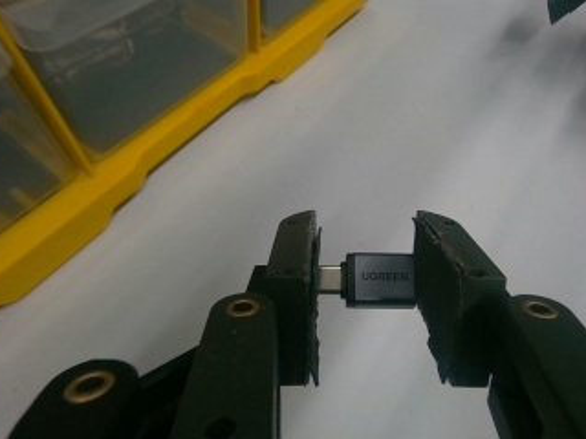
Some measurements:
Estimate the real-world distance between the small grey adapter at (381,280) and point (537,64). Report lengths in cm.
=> 31.1 centimetres.
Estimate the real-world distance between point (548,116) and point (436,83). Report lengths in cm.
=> 8.5 centimetres.
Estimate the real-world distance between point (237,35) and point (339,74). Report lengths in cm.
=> 8.6 centimetres.
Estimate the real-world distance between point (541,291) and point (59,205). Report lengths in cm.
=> 24.3 centimetres.
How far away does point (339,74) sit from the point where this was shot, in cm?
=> 28.3 centimetres.
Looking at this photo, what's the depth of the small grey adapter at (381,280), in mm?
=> 91 millimetres.
